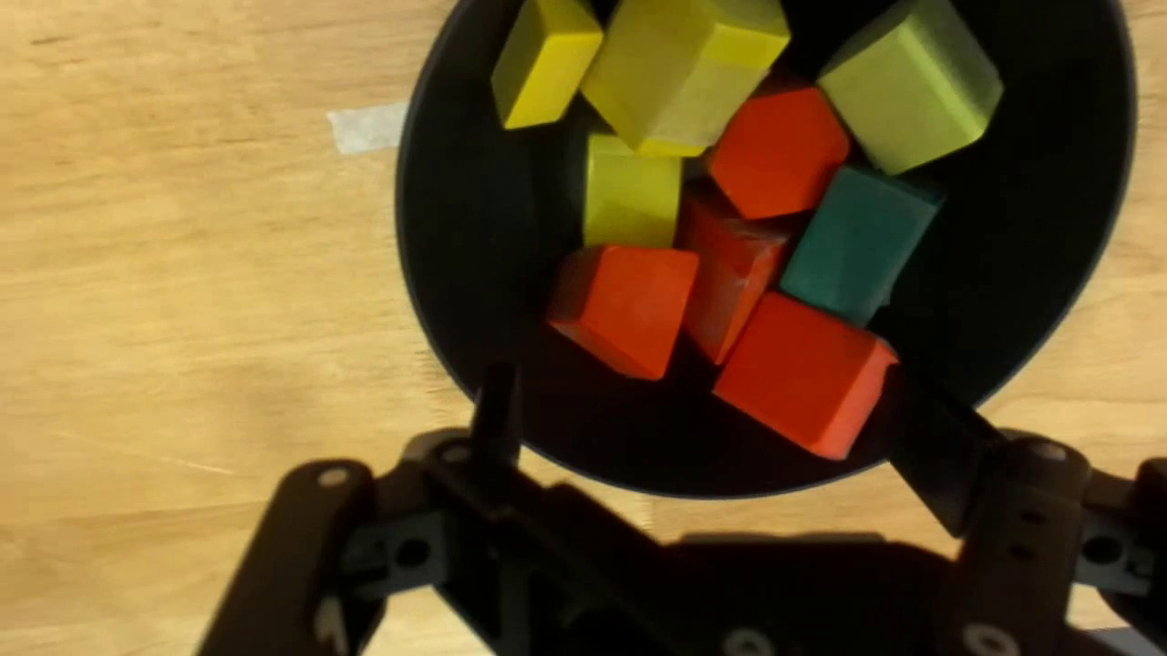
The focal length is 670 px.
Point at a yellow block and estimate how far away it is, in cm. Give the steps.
Pixel: (632, 195)
Edge pixels: (585, 189), (679, 196)
Apparent span = √((679 - 585)² + (196 - 189)²) = 94 px
True span ≈ 2.8 cm
Depth = focal length · true span / apparent span = 670 · 2.8 / 94 = 20.0 cm
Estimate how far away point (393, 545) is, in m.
0.111
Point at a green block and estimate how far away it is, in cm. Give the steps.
Pixel: (857, 240)
Edge pixels: (822, 309), (894, 179)
Apparent span = √((894 - 822)² + (309 - 179)²) = 149 px
True span ≈ 4.1 cm
Depth = focal length · true span / apparent span = 670 · 4.1 / 149 = 18.4 cm
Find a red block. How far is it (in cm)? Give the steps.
Pixel: (794, 374)
Edge pixels: (773, 429), (836, 319)
Apparent span = √((836 - 773)² + (429 - 319)²) = 127 px
True span ≈ 3.7 cm
Depth = focal length · true span / apparent span = 670 · 3.7 / 127 = 19.5 cm
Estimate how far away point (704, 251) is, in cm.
20.3
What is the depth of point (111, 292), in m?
0.240
